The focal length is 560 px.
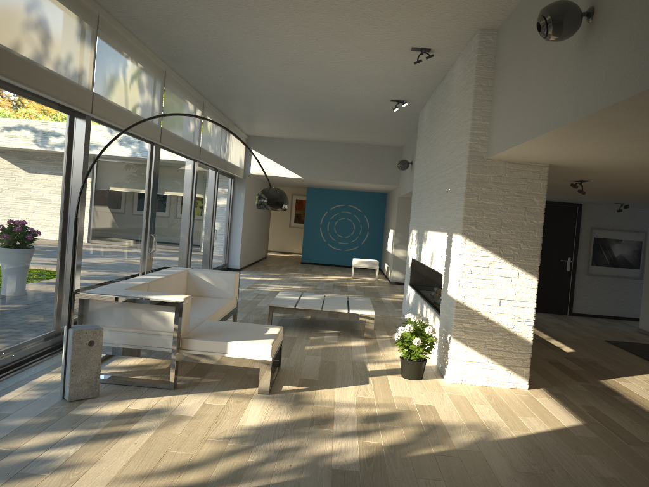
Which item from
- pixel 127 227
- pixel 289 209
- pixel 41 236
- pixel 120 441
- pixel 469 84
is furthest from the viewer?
pixel 289 209

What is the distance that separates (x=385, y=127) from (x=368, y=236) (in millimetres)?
6213

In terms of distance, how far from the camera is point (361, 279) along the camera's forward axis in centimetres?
1311

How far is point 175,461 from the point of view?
9.67 ft

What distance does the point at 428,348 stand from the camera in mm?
4817

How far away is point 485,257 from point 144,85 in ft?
13.4

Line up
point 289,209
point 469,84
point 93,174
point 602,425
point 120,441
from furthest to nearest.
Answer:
point 289,209 > point 93,174 > point 469,84 > point 602,425 > point 120,441

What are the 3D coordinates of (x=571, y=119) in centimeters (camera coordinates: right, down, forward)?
(133, -63, 302)

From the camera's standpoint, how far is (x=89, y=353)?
3.74 metres

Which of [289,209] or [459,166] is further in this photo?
[289,209]

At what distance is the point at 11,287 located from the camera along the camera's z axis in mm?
4270

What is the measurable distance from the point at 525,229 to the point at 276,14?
2.82 metres

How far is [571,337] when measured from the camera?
761 centimetres

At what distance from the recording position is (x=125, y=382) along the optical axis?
410 centimetres

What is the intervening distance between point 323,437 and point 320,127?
7953 millimetres

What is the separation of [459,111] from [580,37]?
237cm

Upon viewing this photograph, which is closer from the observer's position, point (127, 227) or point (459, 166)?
point (459, 166)

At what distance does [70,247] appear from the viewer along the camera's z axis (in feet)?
16.4

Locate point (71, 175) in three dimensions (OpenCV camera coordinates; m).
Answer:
(-2.24, -0.53, 4.98)

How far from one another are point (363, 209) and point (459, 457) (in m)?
12.8

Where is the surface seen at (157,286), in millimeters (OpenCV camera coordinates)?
(-1539, 467, 5178)

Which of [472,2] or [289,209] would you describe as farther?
[289,209]

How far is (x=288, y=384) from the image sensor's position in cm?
445
